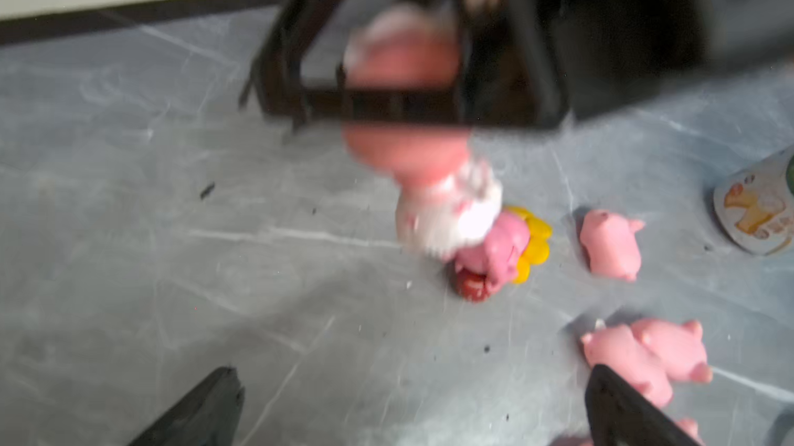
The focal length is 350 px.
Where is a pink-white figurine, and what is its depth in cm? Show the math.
Pixel: (608, 229)
Edge pixels: (604, 275), (618, 215)
Size in pixels = √((618 - 604)² + (275 - 215)²) = 62 px
True size ≈ 3.9 cm
Distance = focal length · true size / size in pixels = 350 · 3.9 / 62 = 22.0 cm
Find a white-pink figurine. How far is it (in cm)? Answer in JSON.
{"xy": [611, 347], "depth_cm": 20.1}
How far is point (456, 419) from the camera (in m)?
0.187
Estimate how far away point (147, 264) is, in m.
0.183
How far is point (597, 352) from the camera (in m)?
0.205
